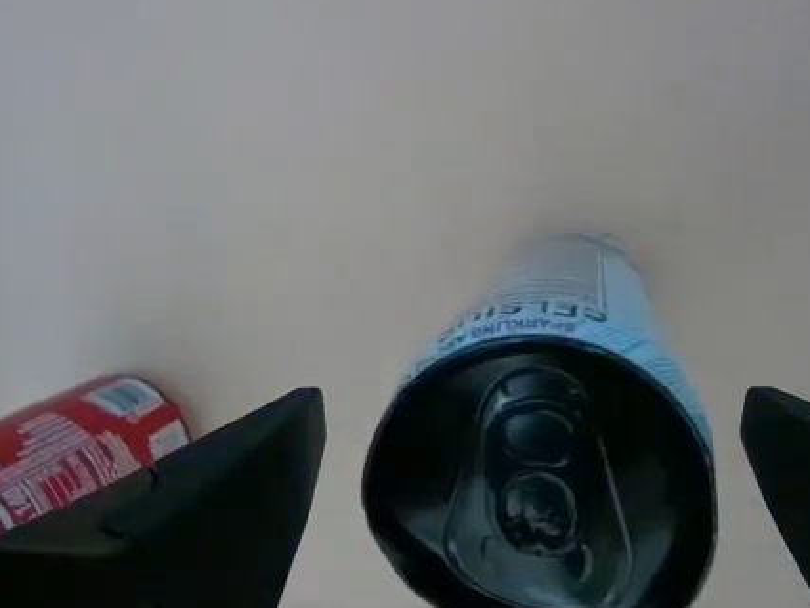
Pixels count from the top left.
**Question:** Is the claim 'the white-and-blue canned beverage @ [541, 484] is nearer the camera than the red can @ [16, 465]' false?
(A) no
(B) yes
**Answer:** A

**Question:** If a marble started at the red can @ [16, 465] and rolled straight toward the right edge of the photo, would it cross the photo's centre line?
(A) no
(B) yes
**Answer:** B

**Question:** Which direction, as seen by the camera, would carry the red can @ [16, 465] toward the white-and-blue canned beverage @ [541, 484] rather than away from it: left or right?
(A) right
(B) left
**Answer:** A

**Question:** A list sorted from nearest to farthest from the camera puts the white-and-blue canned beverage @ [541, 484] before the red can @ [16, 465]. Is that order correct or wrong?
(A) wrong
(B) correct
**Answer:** B

